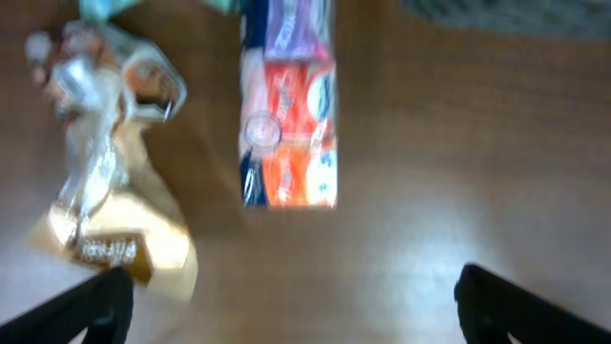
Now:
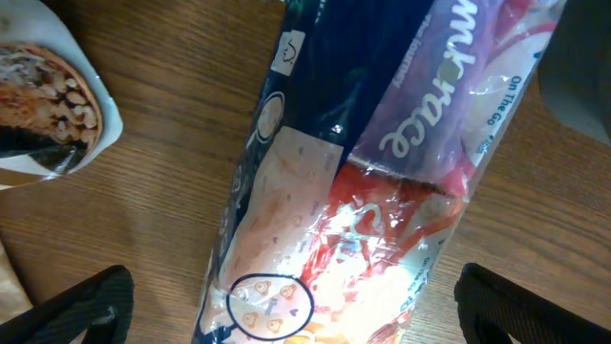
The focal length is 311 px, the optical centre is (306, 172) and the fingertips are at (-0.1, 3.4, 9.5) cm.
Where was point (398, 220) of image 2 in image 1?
[301, 77]
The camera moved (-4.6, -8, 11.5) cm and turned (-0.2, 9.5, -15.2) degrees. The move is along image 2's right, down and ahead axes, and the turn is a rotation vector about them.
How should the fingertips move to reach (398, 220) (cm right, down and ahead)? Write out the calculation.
Match in image 1: (301, 77)
Lens distortion: small
Without the rotation = (301, 77) rotated by (0.2, -9.5, 15.2) degrees = (275, 70)
Shift in y = 70 - 220 = -150 px
Pixels from centre = 70 - 172 = -102 px
Depth = (focal length * move down - pixels from centre * move ahead) / shift = (311 * (-8) - (-102) * 11.5) / (-150) = (-2488 - (-1173)) / (-150) = -1315 / (-150) = 8.8 cm
Right of the camera = (x - centre x) * depth / focal length = (398 - 306) * 8.8 / 311 = 2.6 cm
Down from the camera = (y - centre y) * depth / focal length = (220 - 172) * 8.8 / 311 = 1.4 cm
From the fingertips = (right, down, depth) - fingertips = (2.6, 1.4, 8.8) - (-0.1, 3.4, 9.5) = (2.7, -2.0, -0.7) cm
If I closed now, would that point be between the fingertips? no
